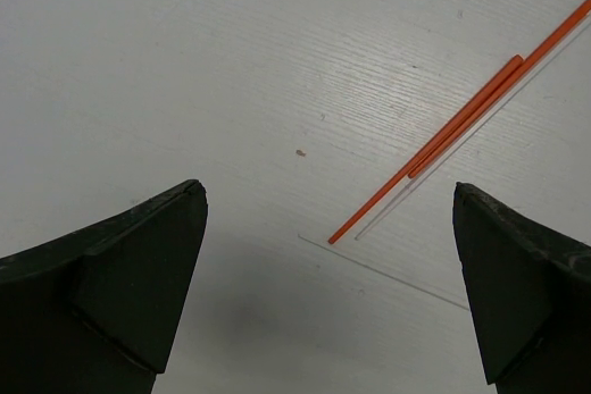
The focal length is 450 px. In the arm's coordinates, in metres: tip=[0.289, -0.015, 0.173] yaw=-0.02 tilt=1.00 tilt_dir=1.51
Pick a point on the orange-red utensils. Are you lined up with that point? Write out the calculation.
Orange-red utensils: at (477, 108)
Where the gripper would land if it went straight down: (323, 191)
Gap right in the image ≈ 0.110 m
Gap up in the image ≈ 0.059 m
Image right, in the arm's axes = (cos(yaw), sin(yaw)) = (cos(-0.02), sin(-0.02)) = (1.000, -0.020)
Image up, in the arm's axes = (-sin(yaw), cos(yaw)) = (0.020, 1.000)
Move = gap right * image right + gap up * image up = 0.110 * (1.000, -0.020) + 0.059 * (0.020, 1.000) = (0.111, 0.057) m
Goal = tip + move = (0.289, -0.015) + (0.111, 0.057) = (0.400, 0.042) m
Distance to move = sqrt(0.111^2 + 0.057^2) = 0.125 m
Lined up (within 0.02 m)? 0.125 >= 0.02, so no
